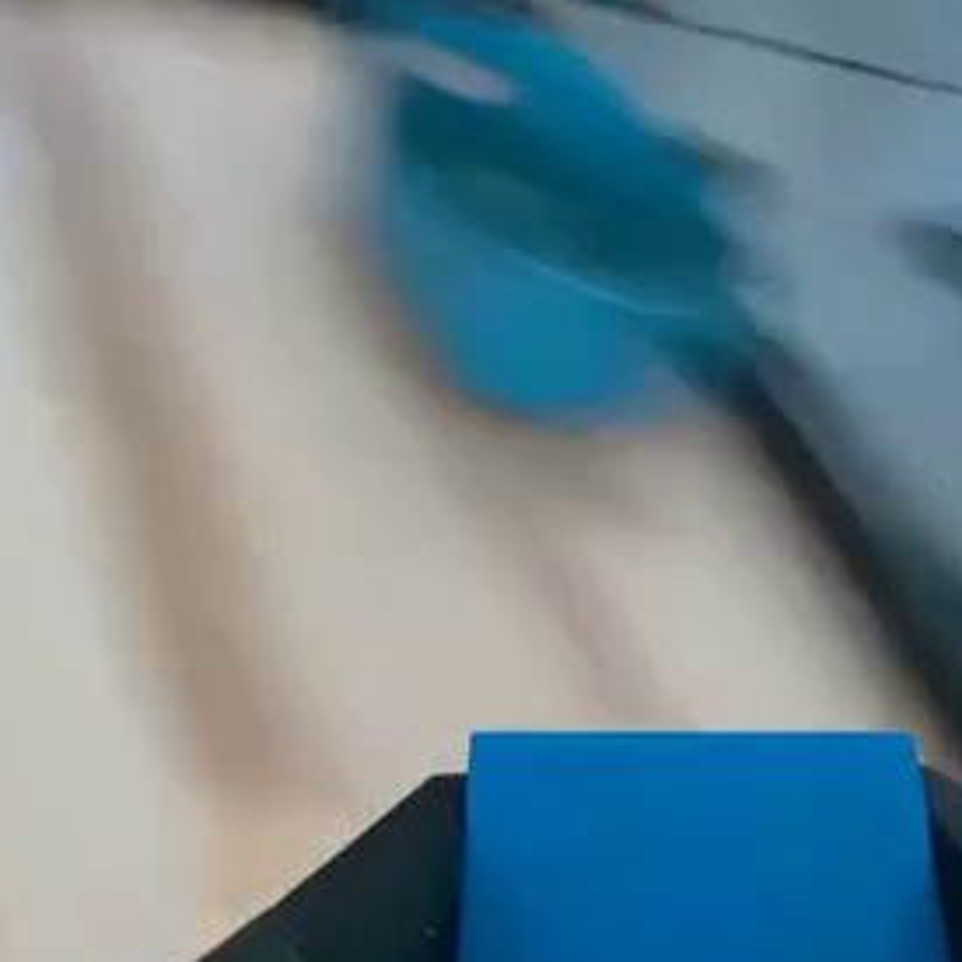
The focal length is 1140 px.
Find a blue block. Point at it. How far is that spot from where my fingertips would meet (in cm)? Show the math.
Where the fingertips would meet: pixel (658, 823), depth: about 10.9 cm
Blue block: pixel (708, 960), depth: about 8.4 cm
Ahead = object depth - fingertip depth = 8.4 - 10.9 = -2.5 cm
Right of the fingertips: about 0.1 cm
Down from the fingertips: about 0.6 cm
Distance = sqrt(ahead^2 + right^2 + down^2) = sqrt((-2.5)^2 + 0.1^2 + 0.6^2) = 2.6 cm
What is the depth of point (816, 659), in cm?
35.2
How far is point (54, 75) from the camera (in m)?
0.394
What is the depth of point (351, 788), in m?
0.260
